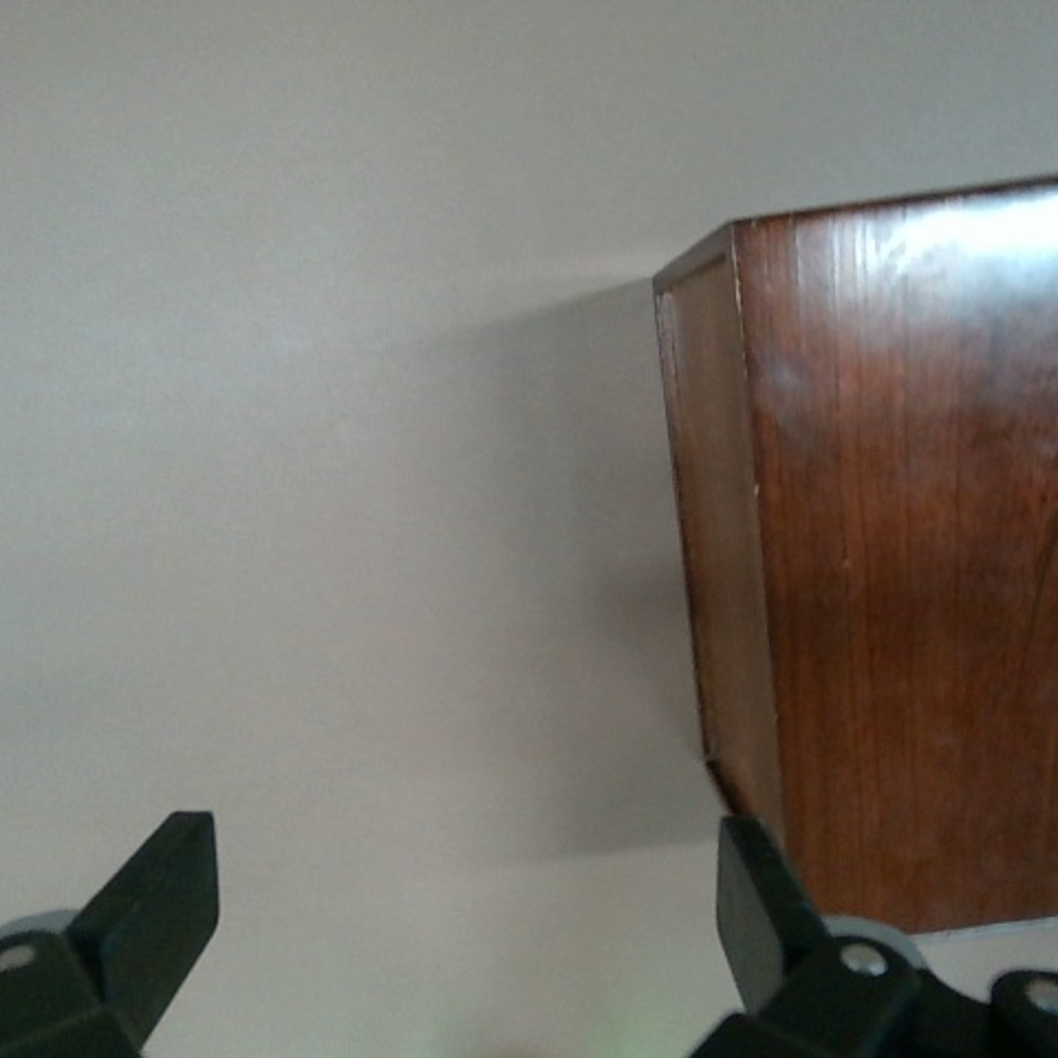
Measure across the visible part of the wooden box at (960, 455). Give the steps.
Real size ≈ 33.5 cm
Edge pixels: (932, 196), (1012, 917)
Size in pixels = √((1012 − 932)² + (917 − 196)²) = 725 px
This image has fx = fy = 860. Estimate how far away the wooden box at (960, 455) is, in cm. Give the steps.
Depth = focal length × real size / size in pixels = 860 × 33.5 / 725 = 39.7 cm
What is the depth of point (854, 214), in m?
0.35
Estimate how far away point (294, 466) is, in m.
0.58
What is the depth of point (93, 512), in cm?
58.7
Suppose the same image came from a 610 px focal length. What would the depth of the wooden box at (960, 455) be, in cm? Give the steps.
Depth = focal length × real size / size in pixels = 610 × 33.5 / 725 = 28.2 cm
